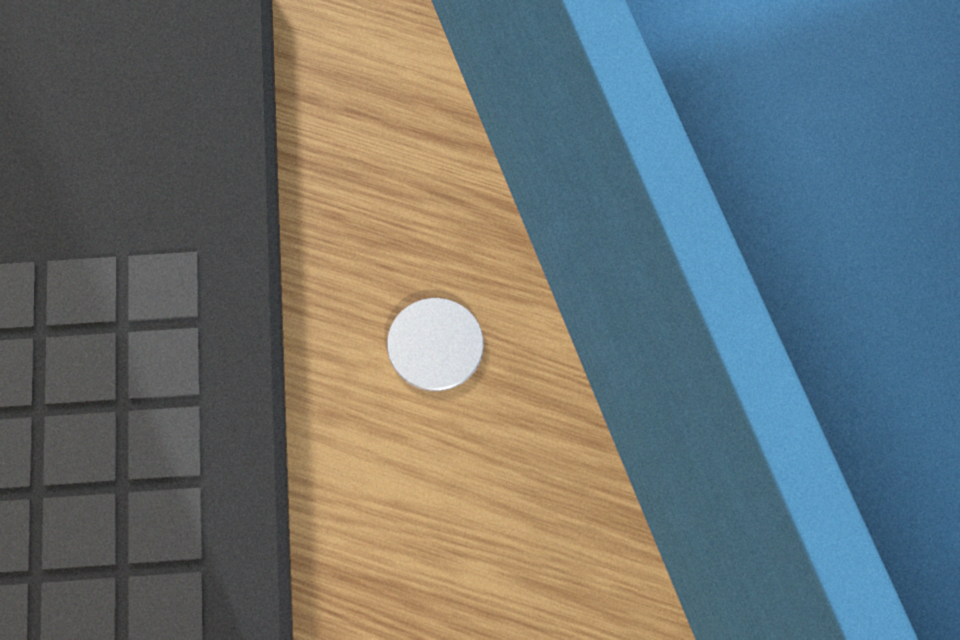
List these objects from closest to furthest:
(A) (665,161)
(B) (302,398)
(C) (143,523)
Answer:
(A) (665,161)
(C) (143,523)
(B) (302,398)

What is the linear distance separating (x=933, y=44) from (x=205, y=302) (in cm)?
19.4

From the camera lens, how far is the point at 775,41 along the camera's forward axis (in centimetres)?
41.4

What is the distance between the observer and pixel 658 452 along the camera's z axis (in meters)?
0.336

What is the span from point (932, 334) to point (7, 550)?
22.0 centimetres

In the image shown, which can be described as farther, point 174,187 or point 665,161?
point 174,187

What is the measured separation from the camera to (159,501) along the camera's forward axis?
363 millimetres

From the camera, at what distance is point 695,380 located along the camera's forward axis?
284 millimetres

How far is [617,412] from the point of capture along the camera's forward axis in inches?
14.35

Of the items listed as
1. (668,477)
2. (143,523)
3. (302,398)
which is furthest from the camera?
(302,398)

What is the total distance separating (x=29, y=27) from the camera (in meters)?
0.403

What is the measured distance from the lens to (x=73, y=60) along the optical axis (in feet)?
1.313

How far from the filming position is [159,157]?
39.2 cm

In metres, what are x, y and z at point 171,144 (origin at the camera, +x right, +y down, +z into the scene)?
(-0.075, -0.042, 0.393)

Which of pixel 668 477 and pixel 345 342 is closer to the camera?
pixel 668 477

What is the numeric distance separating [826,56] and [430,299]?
0.392ft

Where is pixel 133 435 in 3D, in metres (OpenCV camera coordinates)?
(-0.078, 0.026, 0.368)

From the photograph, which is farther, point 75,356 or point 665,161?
point 75,356

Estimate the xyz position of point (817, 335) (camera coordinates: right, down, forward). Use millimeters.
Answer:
(81, 4, 388)

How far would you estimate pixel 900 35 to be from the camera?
0.414 metres

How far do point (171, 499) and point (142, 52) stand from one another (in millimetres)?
114

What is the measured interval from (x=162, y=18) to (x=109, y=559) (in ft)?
0.446

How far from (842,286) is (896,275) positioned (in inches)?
0.54
